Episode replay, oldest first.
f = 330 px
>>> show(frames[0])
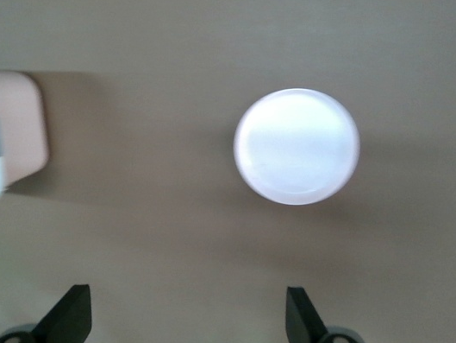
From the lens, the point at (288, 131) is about 535 mm away.
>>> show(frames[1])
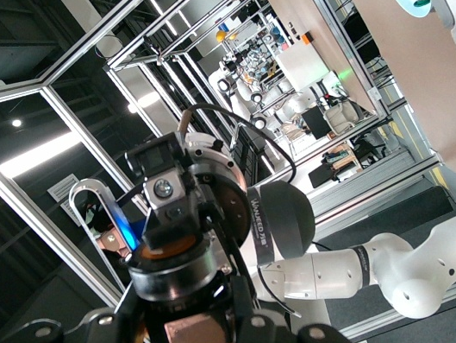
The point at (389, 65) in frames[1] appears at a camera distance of 1223 mm.
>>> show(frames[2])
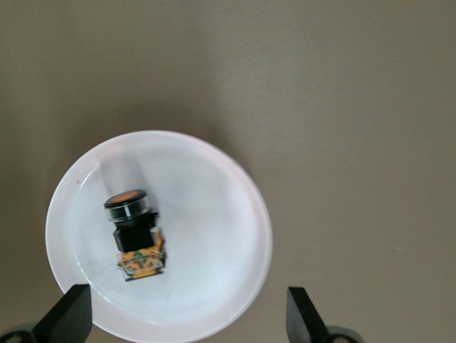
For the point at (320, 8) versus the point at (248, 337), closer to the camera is the point at (320, 8).
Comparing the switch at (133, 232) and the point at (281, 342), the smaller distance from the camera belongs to the switch at (133, 232).
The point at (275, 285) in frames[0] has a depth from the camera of 614 mm.
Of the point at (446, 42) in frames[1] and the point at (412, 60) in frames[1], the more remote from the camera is the point at (412, 60) in frames[1].
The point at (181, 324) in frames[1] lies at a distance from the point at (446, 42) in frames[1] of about 881 mm.
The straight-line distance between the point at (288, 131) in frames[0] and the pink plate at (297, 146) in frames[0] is 28 mm.
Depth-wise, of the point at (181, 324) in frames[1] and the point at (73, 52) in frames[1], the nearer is the point at (181, 324) in frames[1].
